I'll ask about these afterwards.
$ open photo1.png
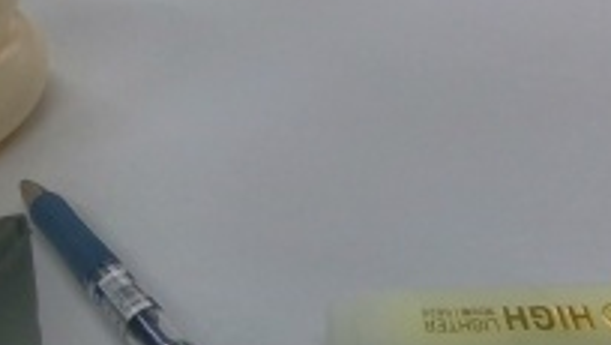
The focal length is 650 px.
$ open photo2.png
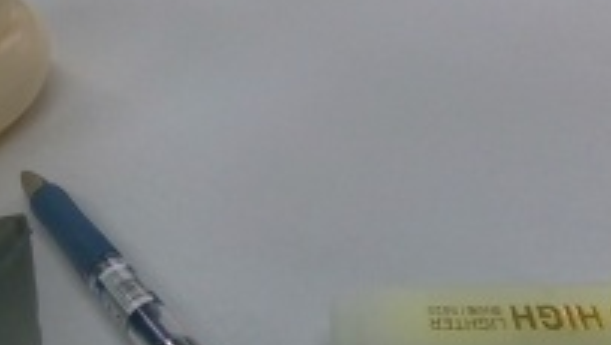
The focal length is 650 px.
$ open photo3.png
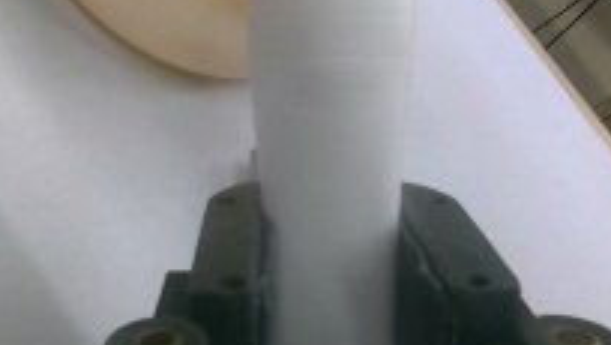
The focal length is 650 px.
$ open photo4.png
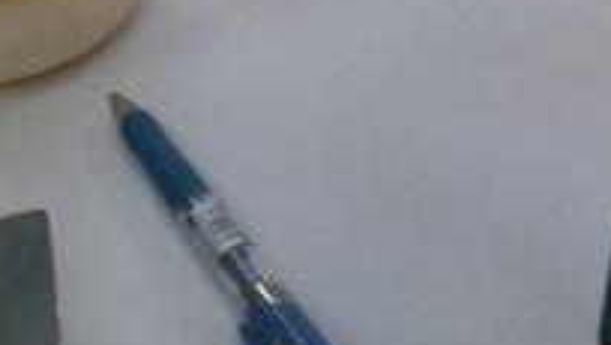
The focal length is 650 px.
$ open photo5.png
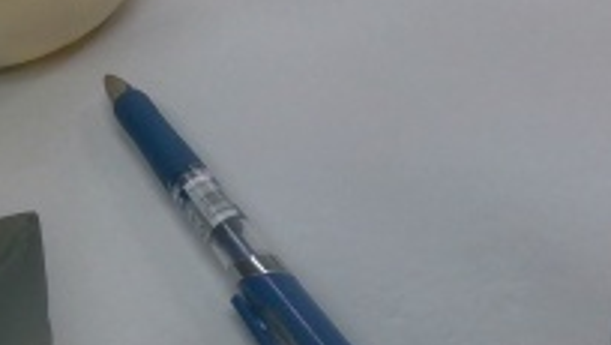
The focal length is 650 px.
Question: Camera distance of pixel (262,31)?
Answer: 22 cm

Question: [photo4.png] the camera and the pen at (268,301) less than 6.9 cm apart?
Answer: No

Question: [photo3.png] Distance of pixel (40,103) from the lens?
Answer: 16 cm

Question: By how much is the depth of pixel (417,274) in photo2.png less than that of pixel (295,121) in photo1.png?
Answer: 6 cm

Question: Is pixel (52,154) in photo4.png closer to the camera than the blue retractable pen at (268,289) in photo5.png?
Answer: No

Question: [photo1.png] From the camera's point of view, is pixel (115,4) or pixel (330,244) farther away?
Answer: Pixel (115,4)

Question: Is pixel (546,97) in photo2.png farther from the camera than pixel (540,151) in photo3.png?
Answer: No

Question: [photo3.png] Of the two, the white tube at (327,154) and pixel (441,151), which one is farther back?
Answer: Pixel (441,151)

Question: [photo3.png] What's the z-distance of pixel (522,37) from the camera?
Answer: 44 cm

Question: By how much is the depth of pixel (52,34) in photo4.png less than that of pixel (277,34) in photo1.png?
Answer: 7 cm

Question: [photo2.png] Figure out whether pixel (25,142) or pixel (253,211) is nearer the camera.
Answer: Pixel (253,211)

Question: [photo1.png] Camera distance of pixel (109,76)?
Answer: 26 cm

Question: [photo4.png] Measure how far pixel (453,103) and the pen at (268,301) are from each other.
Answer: 9 cm

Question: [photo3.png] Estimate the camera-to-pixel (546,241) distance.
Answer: 30 cm

